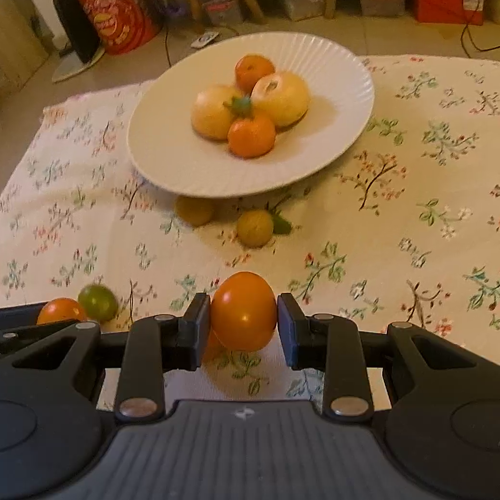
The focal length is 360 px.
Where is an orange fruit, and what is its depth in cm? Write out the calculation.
Pixel: (250, 136)
Edges: (228, 146), (274, 126)
Size in pixels = √((274 − 228)² + (146 − 126)²) = 50 px
Real size ≈ 3.9 cm
Distance = focal length × real size ÷ size in pixels = 360 × 3.9 ÷ 50 = 28.1 cm
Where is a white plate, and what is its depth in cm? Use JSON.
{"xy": [188, 164], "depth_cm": 27.9}
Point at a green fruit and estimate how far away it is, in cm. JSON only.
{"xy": [97, 299], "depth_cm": 23.7}
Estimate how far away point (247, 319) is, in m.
0.132
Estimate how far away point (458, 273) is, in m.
0.196
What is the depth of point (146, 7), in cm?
114.1
